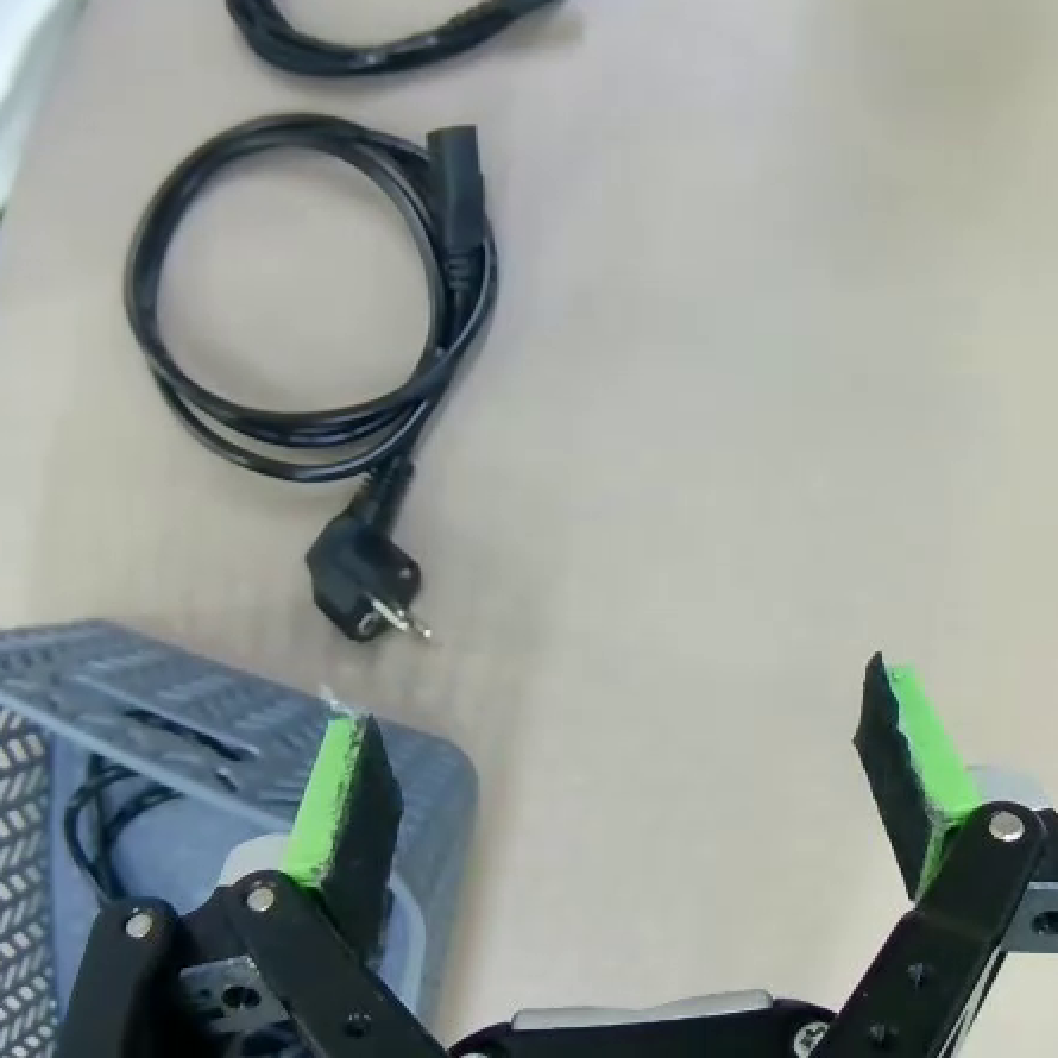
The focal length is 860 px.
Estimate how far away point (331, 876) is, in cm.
9.9
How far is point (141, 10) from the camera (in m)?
0.319
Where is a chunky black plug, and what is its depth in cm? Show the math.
Location: (367, 581)
Endpoints: (357, 493), (373, 637)
Span in the image = √((373 − 357)² + (637 − 493)²) = 145 px
Physical span ≈ 5.4 cm
Distance from the camera = focal length × physical span ÷ span in the image = 860 × 5.4 ÷ 145 = 32.0 cm
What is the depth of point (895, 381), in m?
0.320
